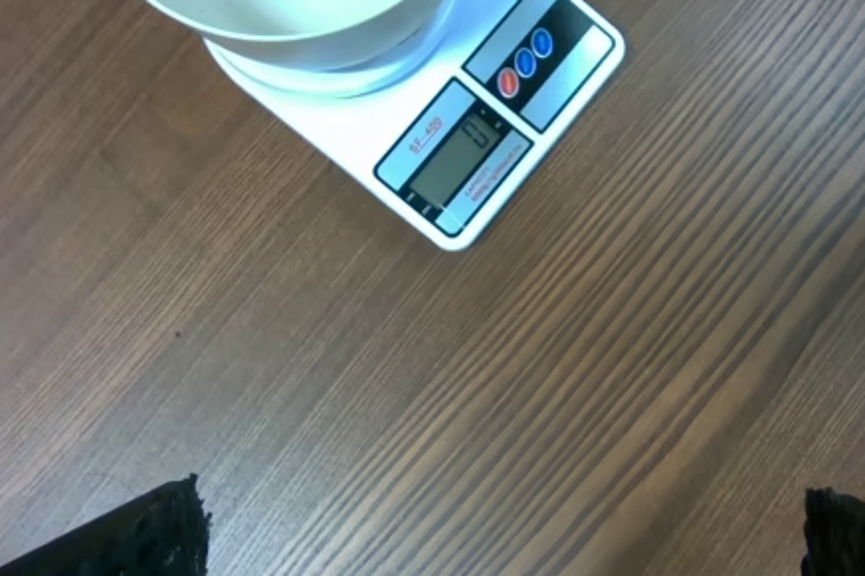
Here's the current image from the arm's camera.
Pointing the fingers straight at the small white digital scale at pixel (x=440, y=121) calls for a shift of 0.04 m to the left and 0.00 m up.
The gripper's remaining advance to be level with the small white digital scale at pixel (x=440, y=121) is 0.27 m.
